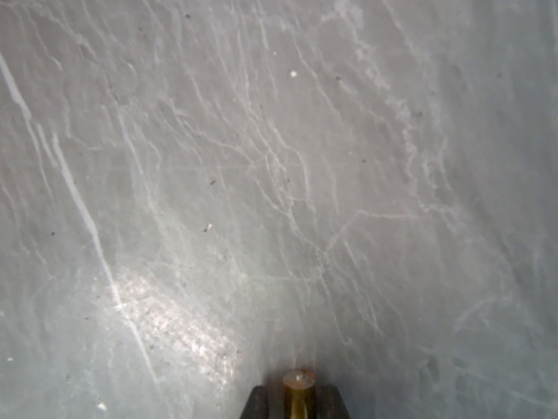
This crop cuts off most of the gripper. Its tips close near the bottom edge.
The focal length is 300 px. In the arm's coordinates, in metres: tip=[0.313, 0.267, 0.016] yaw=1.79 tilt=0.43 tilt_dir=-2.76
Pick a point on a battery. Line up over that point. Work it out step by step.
Battery: at (299, 380)
Going straight down, the gripper lands at: (296, 401)
Error right in the image ≈ 0.002 m
Error up in the image ≈ 0.007 m
Image right, in the arm's axes = (cos(yaw), sin(yaw)) = (cos(1.79), sin(1.79)) = (-0.217, 0.976)
Image up, in the arm's axes = (-sin(yaw), cos(yaw)) = (-0.976, -0.217)
Move = error right × image right + error up × image up = 0.002 × (-0.217, 0.976) + 0.007 × (-0.976, -0.217) = (-0.007, 0.000) m
Target = tip + move = (0.313, 0.267) + (-0.007, 0.000) = (0.306, 0.267) m
Length of the move = √((-0.007)² + 0.000²) = 0.007 m
Lined up to begin with (within 0.02 m)? 0.007 < 0.02, so yes
